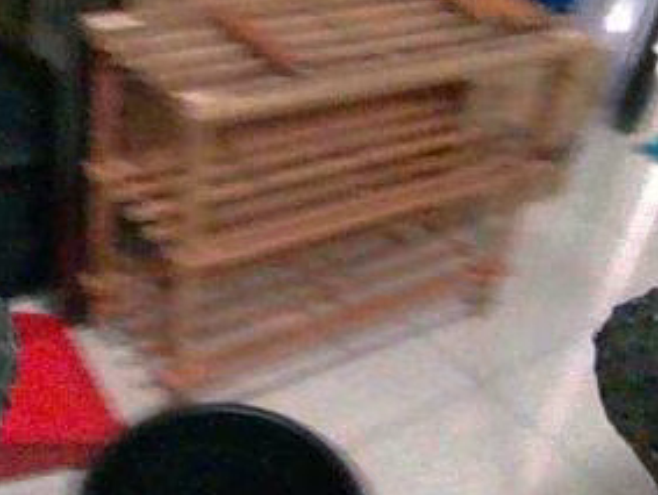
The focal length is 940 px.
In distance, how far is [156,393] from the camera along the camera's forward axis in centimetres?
114.4

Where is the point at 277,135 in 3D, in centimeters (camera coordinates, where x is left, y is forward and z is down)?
(6.1, 108.5, -13.0)

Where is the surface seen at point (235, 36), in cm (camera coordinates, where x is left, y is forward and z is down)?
(9.7, 96.1, -21.9)

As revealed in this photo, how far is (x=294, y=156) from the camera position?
42.99 inches

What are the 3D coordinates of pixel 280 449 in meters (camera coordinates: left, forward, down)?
(0.045, 0.837, 0.180)

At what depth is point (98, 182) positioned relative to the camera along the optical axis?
105.8cm

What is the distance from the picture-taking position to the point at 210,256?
38.10 inches

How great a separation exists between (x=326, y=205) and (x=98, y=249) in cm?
28.4

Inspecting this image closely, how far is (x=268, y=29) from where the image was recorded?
1038 millimetres

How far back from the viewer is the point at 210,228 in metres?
1.016

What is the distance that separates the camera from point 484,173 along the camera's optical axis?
1223 mm

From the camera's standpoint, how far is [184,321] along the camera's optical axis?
1.005 m

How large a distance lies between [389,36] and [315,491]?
0.527 m

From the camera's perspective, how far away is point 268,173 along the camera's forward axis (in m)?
1.082

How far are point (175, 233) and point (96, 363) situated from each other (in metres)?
0.303
